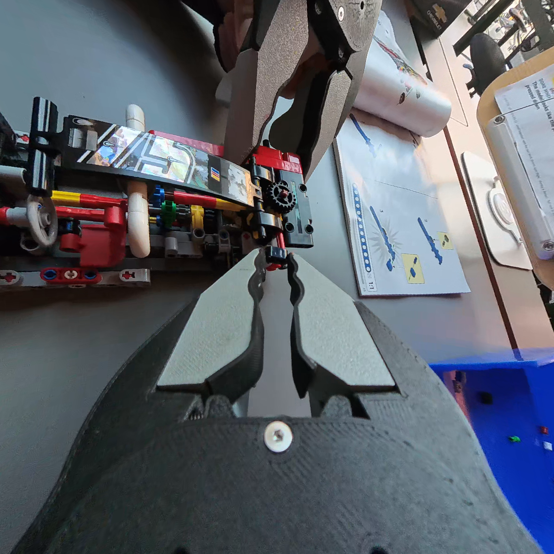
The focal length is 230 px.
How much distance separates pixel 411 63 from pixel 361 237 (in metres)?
0.415

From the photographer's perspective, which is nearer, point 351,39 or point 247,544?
point 247,544

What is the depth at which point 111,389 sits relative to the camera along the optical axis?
0.205 ft

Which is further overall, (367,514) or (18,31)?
(18,31)

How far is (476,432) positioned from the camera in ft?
0.849

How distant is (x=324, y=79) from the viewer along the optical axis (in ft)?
0.523

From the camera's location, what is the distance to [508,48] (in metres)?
1.911

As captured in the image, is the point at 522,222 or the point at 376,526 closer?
the point at 376,526

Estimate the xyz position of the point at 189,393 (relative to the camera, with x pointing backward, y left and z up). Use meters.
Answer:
(-0.062, 0.023, -0.031)

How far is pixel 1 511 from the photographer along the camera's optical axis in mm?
104

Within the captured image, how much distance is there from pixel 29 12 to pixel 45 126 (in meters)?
0.158

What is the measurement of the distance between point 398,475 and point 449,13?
0.830 meters

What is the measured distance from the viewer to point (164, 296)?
0.510 ft

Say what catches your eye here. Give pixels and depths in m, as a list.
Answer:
- blue bin (509, 434): 0.284 m
- red axle (281, 239): 0.149 m

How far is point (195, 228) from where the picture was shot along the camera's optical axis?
0.138 meters

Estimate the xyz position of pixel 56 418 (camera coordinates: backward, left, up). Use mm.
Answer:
(-119, 113, -73)

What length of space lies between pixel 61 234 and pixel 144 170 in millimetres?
58

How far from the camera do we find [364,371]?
0.068m
